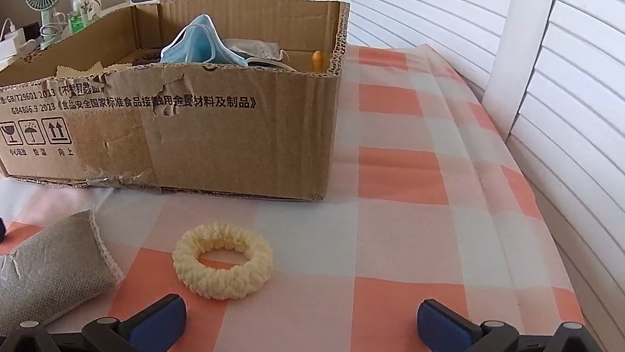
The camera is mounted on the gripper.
Q: the cream scrunchie, width
No need to be exact.
A: ~5cm
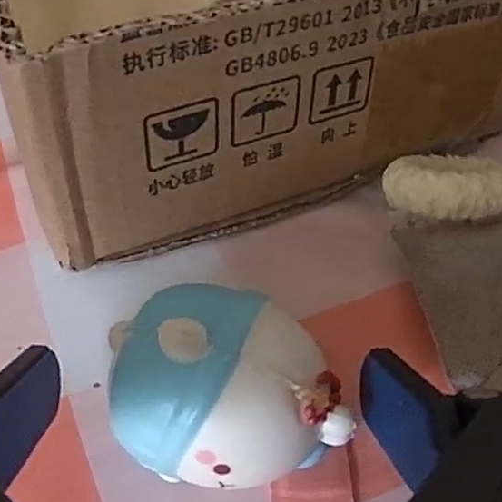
Q: the round blue-and-white plush toy, width
No need to be exact.
A: ~4cm
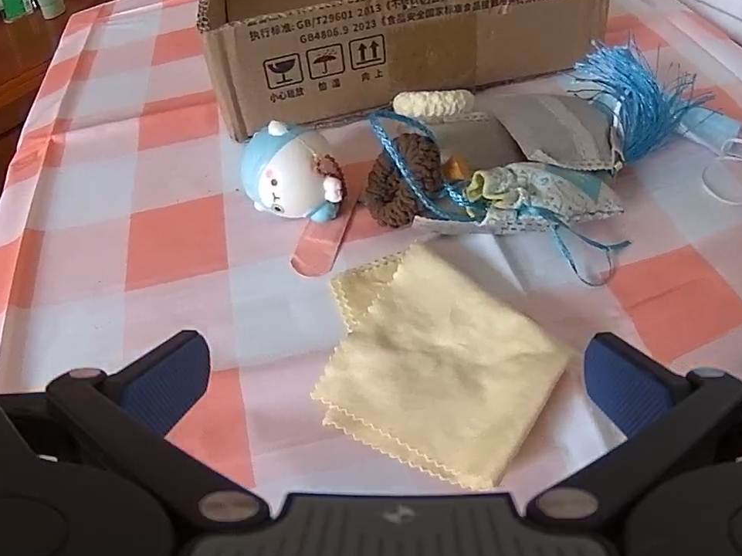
Q: the blue-white plush toy, width
No need to be exact.
A: ~5cm
